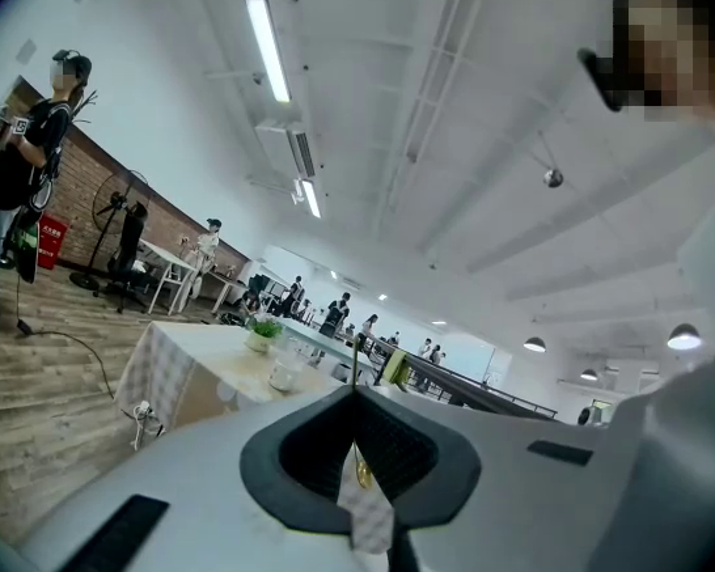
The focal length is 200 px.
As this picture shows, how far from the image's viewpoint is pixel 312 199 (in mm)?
3188

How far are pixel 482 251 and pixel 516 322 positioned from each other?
2.18m

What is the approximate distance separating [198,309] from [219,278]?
0.70m

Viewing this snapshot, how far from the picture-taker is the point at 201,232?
103.24 inches

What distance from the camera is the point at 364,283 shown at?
14.317 ft

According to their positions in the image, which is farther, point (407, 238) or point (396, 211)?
point (407, 238)

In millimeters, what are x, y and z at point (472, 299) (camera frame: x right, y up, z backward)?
(2625, -289, -4178)

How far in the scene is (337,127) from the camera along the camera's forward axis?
2223 mm

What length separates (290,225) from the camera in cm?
454.8

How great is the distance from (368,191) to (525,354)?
5.18m

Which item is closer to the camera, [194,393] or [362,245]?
[194,393]

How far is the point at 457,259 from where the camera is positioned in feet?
13.26

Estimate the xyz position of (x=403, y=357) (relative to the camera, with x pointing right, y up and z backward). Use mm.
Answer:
(344, -527, -1378)

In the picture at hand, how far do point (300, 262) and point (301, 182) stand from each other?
222.9 centimetres

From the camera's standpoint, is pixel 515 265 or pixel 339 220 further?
pixel 339 220

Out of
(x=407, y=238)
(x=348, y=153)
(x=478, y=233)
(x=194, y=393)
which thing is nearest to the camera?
(x=194, y=393)

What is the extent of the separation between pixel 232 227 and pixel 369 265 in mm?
2957

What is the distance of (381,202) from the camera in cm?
326.9

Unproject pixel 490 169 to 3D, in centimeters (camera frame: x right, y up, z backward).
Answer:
(166.9, 146.2, -201.7)

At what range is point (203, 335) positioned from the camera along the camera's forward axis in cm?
63.5

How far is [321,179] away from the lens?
332.8cm

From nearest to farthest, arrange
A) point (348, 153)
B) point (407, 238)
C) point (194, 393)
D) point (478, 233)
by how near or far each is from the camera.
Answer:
point (194, 393)
point (348, 153)
point (478, 233)
point (407, 238)

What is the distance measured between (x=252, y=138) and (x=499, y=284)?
18.711 feet
